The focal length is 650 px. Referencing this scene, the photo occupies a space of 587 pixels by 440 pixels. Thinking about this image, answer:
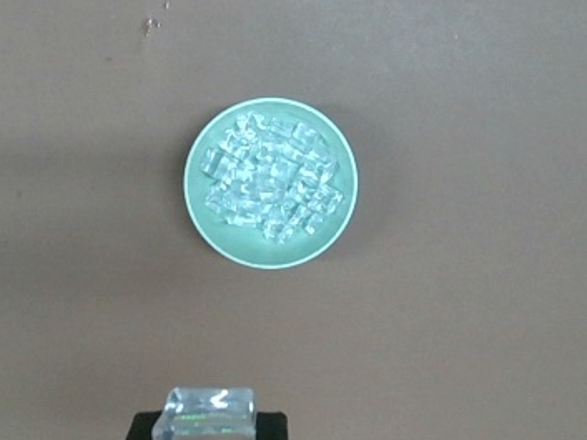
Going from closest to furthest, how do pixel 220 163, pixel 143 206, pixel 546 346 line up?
pixel 220 163 → pixel 143 206 → pixel 546 346

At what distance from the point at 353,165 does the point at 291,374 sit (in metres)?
0.210

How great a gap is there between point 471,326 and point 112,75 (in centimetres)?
37.9

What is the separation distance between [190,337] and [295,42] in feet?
0.895

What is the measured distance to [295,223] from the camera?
52.9 cm

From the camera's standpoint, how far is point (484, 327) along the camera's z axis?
58.3 cm

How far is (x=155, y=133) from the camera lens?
534mm

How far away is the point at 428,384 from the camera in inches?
23.36

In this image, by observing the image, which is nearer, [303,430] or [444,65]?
[444,65]

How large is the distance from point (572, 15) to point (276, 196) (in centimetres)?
27.8

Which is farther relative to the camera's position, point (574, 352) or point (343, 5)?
point (574, 352)

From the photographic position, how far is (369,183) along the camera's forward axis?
55.0 centimetres

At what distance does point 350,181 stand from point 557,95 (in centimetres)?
19.0

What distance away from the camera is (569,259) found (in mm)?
572

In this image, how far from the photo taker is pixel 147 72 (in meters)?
0.522

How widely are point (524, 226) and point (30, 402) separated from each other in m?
0.472

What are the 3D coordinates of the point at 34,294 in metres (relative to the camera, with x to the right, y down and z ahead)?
(-0.232, 0.067, 0.561)

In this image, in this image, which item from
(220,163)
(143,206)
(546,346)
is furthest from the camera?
(546,346)

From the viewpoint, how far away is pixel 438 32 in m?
0.524

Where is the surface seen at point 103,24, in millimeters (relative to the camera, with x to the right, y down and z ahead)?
(-155, -160, 512)

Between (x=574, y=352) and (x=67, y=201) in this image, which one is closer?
(x=67, y=201)

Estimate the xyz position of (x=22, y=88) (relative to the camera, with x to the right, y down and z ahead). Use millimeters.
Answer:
(-227, -110, 521)

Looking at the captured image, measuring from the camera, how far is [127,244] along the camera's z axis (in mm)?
554
